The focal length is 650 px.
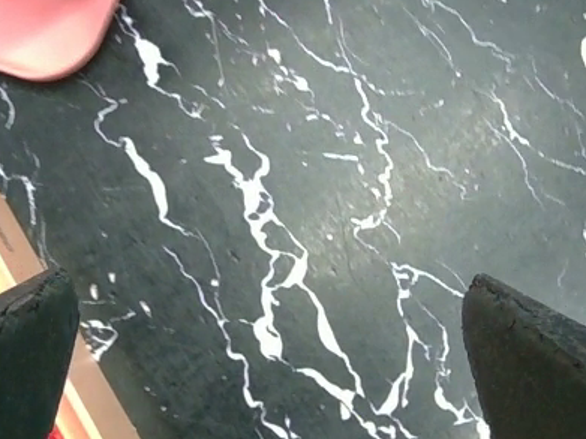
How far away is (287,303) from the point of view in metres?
0.317

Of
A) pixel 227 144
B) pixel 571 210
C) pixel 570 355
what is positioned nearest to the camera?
pixel 570 355

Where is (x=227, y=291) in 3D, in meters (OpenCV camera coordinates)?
(-0.033, 0.035, 0.321)

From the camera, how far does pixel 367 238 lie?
319mm

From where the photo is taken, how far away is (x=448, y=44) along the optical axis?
0.333 m

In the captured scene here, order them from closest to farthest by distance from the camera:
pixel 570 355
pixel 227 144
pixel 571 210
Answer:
1. pixel 570 355
2. pixel 571 210
3. pixel 227 144

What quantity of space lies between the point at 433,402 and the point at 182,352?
0.399ft

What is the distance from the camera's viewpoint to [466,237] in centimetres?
31.4

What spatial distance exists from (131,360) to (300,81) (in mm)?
165

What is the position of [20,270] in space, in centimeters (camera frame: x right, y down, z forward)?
(-12.9, 2.4, 30.2)

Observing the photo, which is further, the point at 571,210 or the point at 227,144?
the point at 227,144

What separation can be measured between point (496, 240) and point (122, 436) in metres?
0.197

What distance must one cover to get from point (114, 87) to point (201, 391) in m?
0.167

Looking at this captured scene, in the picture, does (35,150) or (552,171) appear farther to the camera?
(35,150)

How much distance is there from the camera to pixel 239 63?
0.343 metres

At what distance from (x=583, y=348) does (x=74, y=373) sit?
241 mm

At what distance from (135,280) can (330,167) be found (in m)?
0.114

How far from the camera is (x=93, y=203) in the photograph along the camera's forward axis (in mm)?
336

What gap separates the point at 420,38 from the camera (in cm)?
33.5

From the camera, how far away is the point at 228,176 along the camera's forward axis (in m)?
0.332

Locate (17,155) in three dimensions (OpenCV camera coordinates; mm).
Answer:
(-149, -35, 345)

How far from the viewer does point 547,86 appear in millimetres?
324

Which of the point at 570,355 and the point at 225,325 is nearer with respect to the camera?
the point at 570,355
